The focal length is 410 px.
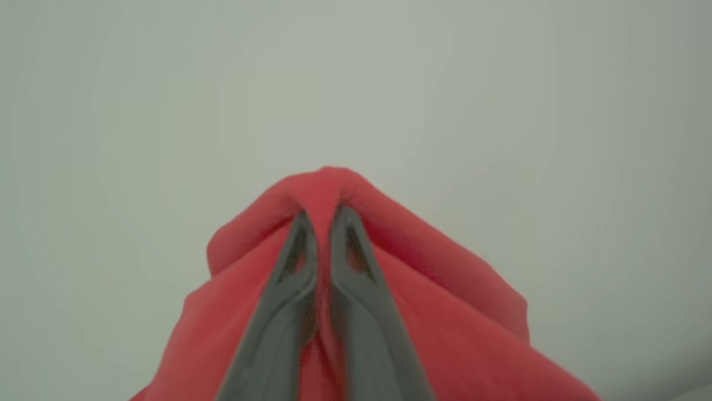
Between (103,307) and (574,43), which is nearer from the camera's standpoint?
(103,307)

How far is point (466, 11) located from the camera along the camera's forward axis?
0.442 m

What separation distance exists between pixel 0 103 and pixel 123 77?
4.55 inches

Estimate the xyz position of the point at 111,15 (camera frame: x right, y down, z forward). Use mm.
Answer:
(-228, -173, 358)

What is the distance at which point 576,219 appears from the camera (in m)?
0.542

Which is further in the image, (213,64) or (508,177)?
(508,177)

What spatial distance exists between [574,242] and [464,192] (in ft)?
0.589

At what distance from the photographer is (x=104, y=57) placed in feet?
1.195

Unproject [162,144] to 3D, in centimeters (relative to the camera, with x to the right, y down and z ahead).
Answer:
(-19.5, -5.6, 39.2)

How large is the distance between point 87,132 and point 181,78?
0.106 meters

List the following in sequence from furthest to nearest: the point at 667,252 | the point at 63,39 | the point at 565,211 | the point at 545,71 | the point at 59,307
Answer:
the point at 667,252, the point at 565,211, the point at 545,71, the point at 59,307, the point at 63,39

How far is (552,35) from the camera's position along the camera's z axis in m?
0.474

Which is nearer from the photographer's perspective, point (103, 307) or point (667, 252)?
point (103, 307)

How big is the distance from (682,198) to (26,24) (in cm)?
80.5

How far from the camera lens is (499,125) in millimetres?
483

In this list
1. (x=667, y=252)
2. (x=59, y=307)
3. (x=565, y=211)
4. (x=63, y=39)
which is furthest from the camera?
(x=667, y=252)

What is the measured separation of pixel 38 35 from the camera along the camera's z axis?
1.131 ft

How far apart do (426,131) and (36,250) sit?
1.402ft

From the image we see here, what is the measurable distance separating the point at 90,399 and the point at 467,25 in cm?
58.3

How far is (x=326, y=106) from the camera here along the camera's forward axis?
0.427 meters

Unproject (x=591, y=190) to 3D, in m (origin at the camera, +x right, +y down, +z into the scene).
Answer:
(0.297, -0.012, 0.538)

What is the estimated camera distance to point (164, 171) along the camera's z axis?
0.397 m

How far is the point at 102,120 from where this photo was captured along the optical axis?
374mm
